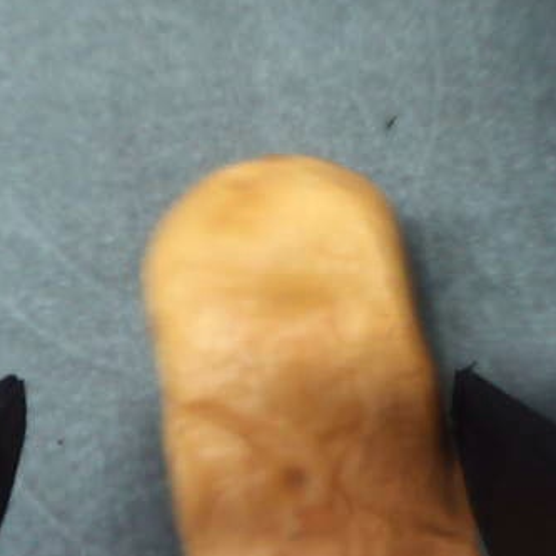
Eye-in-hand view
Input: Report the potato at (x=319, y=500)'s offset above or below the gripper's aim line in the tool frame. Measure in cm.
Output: down: 1.2 centimeters
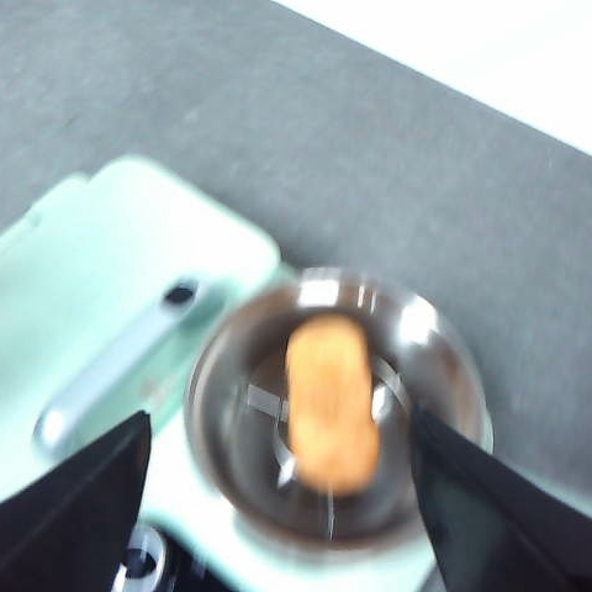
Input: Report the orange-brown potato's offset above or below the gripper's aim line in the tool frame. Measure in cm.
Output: down: 9.6 centimeters
